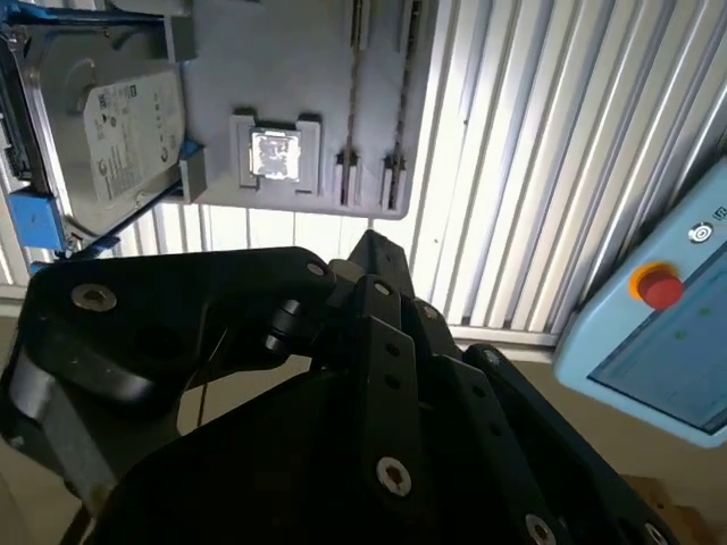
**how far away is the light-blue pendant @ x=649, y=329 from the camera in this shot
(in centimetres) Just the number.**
38.7

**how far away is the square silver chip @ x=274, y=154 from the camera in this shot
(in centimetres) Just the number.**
32.8

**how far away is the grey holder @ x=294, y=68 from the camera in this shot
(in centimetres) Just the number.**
30.8

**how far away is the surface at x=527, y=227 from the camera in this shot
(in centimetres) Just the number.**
37.5

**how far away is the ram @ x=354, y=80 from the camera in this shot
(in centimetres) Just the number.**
31.1

